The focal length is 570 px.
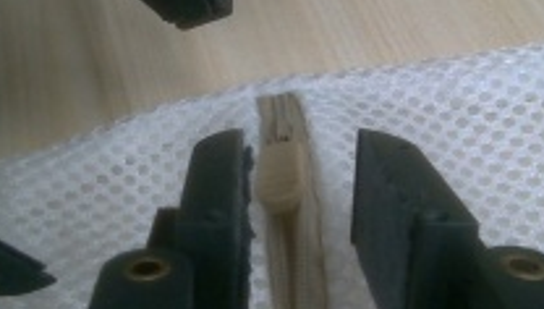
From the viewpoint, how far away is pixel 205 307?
70 mm

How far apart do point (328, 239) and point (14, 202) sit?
3.16 inches

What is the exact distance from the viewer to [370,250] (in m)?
0.091

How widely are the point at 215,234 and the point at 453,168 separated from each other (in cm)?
7.6

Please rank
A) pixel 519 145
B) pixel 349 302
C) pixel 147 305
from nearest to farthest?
pixel 147 305, pixel 349 302, pixel 519 145

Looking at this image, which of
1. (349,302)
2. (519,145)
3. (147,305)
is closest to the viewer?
(147,305)

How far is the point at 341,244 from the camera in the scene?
107 mm

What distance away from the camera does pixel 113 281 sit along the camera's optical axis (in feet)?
0.208

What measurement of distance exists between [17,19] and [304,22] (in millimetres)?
83

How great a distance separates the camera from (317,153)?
12.1 cm

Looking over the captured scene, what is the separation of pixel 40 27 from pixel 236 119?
0.216 feet

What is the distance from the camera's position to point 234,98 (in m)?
0.144

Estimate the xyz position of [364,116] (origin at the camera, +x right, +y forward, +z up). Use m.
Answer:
(0.022, 0.139, 0.009)

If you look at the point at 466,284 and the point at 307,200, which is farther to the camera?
the point at 307,200

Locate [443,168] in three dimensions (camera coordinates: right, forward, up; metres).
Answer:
(0.038, 0.129, -0.003)

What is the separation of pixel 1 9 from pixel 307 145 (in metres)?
0.104

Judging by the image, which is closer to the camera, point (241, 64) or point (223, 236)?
point (223, 236)

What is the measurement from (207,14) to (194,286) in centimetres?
7.6

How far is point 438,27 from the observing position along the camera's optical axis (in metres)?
0.149

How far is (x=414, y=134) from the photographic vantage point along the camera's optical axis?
0.443 ft

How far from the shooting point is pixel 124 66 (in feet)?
0.499

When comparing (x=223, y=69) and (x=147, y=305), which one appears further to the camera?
(x=223, y=69)

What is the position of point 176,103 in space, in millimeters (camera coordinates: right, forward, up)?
(-24, 144, 13)
